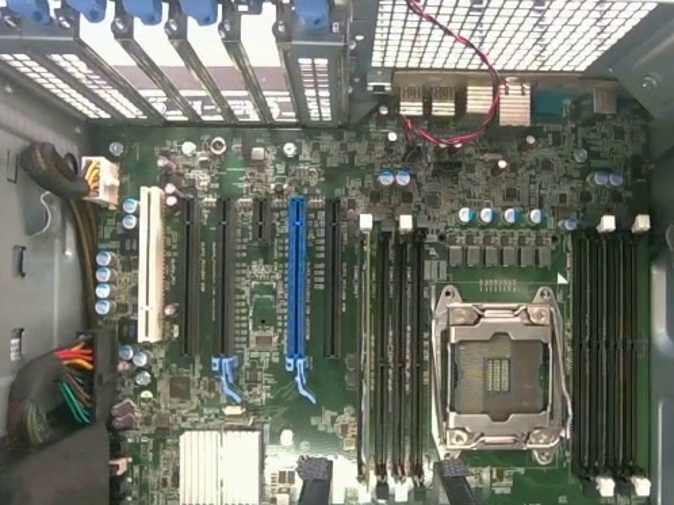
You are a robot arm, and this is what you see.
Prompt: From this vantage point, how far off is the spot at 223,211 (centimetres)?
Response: 30.8 cm

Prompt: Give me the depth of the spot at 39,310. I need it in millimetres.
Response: 270 mm

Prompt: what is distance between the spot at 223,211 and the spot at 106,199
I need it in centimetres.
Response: 6.4 cm

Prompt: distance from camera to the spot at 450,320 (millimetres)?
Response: 304 mm

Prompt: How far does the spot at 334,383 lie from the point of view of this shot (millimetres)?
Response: 308 mm

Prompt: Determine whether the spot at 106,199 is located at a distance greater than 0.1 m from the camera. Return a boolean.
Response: true

